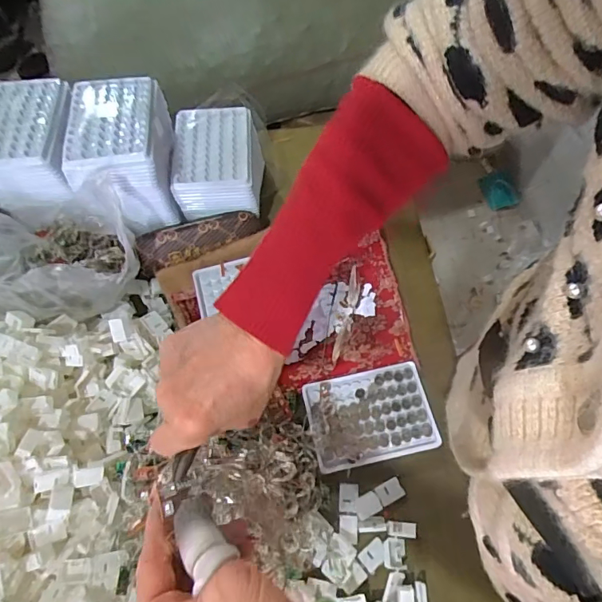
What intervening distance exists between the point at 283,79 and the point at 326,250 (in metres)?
1.11

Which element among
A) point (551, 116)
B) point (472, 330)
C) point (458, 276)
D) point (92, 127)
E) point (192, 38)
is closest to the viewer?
point (551, 116)

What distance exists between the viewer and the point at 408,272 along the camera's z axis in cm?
57.5

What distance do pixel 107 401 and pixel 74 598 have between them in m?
0.17

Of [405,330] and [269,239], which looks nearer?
[269,239]

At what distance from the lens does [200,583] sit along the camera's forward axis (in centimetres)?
22.5

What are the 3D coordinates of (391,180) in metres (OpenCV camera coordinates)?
(0.061, -0.080, 0.306)

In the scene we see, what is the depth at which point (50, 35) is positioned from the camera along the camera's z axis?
1065 millimetres

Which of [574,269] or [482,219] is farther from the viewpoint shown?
[482,219]

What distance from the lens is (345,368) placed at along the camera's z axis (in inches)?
20.26

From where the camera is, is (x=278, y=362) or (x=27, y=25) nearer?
(x=278, y=362)

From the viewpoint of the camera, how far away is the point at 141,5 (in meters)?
1.04

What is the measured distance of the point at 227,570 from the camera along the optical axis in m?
0.23

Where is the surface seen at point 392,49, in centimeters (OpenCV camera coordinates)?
(5.8, -15.9, 29.0)

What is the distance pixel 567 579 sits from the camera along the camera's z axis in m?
0.28

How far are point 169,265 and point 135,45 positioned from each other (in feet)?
2.63

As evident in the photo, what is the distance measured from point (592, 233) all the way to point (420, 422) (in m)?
0.33

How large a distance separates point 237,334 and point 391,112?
168 millimetres

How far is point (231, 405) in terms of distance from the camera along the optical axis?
0.29 metres

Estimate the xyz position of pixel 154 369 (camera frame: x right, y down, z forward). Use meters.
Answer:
(-0.152, 0.071, 0.474)

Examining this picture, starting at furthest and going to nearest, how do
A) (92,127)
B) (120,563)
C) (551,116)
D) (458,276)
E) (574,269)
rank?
(458,276), (92,127), (120,563), (551,116), (574,269)

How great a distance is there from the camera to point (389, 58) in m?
0.29

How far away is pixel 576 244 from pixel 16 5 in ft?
5.43
